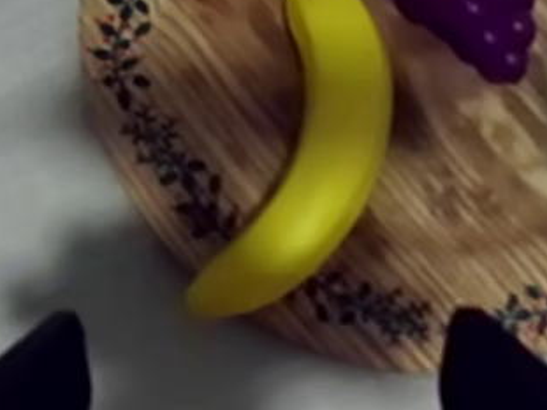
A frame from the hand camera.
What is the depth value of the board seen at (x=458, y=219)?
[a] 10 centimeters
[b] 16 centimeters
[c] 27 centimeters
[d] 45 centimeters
[c] 27 centimeters
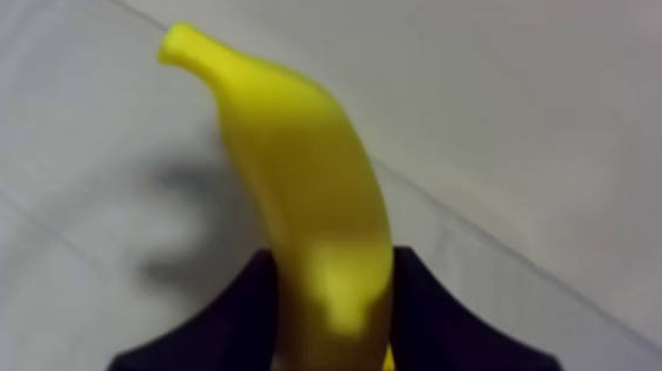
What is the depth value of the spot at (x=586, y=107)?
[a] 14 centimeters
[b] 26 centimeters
[b] 26 centimeters
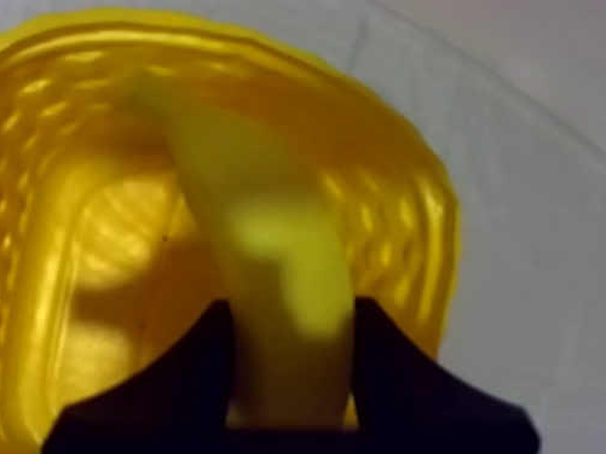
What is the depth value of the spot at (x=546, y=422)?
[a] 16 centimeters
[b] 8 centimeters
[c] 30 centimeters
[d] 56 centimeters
[c] 30 centimeters
